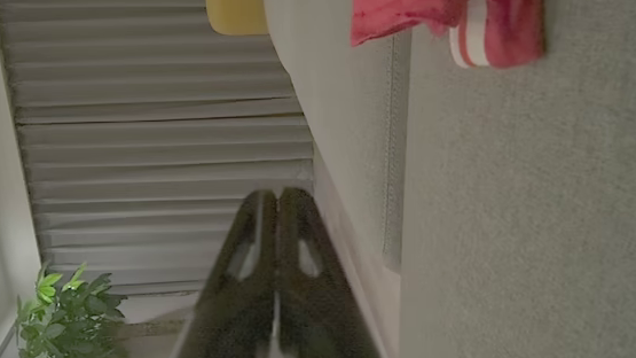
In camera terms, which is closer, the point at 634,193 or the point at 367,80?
the point at 634,193

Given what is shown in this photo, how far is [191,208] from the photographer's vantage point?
13.246 feet

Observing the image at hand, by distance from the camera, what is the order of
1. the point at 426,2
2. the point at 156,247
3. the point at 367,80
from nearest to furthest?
the point at 426,2
the point at 367,80
the point at 156,247

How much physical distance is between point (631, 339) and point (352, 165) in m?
0.573

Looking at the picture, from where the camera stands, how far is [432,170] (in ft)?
1.104

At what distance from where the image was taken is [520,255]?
0.229 metres

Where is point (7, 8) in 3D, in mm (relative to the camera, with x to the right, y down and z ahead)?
(-1963, -1077, 3387)

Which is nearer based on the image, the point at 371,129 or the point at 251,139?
the point at 371,129

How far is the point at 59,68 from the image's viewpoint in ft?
11.678

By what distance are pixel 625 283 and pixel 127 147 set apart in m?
3.908

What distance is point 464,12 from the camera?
217mm

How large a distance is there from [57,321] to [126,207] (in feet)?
3.206

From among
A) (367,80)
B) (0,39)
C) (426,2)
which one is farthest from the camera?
(0,39)

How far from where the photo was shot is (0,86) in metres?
3.495

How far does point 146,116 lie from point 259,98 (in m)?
0.780

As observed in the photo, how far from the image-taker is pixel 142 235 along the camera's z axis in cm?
407.4

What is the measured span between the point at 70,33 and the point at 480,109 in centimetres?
373.9

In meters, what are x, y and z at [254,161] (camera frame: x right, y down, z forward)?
(-0.445, -0.125, 3.949)

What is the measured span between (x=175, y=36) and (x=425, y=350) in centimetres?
350.6

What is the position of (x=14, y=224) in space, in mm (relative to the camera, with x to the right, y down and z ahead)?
(-2164, 325, 3875)

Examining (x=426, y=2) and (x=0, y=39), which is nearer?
(x=426, y=2)

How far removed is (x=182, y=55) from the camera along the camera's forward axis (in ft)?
11.878

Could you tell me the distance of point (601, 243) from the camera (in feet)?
0.594
